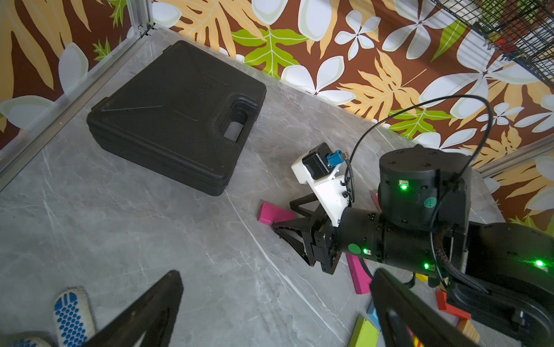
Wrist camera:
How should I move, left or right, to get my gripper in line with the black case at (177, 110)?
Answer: left
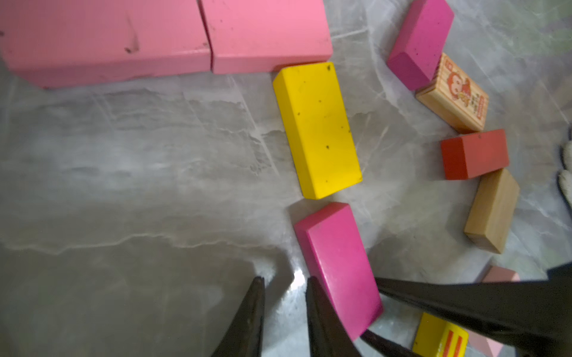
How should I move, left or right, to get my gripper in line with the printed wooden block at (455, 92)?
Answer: right
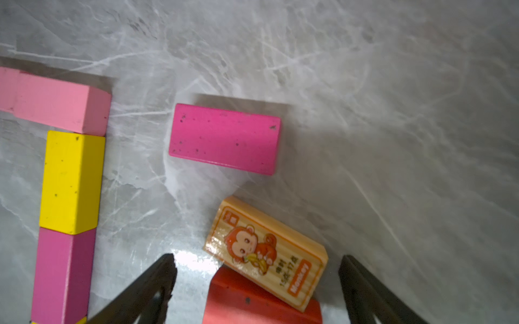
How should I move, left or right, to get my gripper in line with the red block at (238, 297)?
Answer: left
